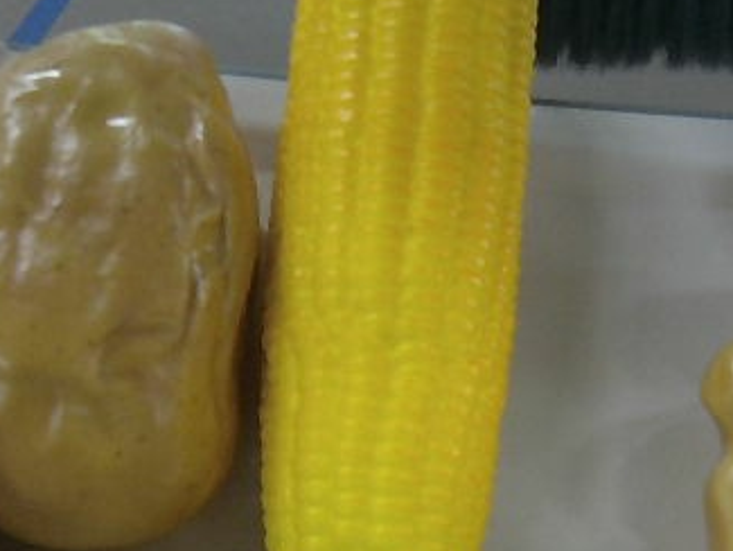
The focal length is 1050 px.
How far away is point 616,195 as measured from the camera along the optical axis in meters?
0.28

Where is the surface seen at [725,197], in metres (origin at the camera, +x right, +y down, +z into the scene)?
(0.095, -0.021, 0.276)

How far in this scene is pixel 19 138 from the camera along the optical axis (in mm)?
189

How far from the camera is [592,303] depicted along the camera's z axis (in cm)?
26.4

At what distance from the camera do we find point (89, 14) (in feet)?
1.26

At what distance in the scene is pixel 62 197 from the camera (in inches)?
7.30

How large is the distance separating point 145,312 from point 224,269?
0.02 meters

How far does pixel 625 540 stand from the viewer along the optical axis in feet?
0.75

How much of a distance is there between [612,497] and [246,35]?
0.730ft

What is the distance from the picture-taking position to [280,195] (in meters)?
0.21

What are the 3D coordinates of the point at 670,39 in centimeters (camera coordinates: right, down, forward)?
(7.5, -5.8, 25.8)

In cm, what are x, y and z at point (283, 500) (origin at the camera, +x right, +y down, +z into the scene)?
(-1.5, 4.1, 19.2)

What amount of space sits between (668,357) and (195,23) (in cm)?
21.5

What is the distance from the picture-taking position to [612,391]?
0.820ft

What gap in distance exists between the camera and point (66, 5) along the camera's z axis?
0.39m

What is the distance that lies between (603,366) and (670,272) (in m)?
0.03
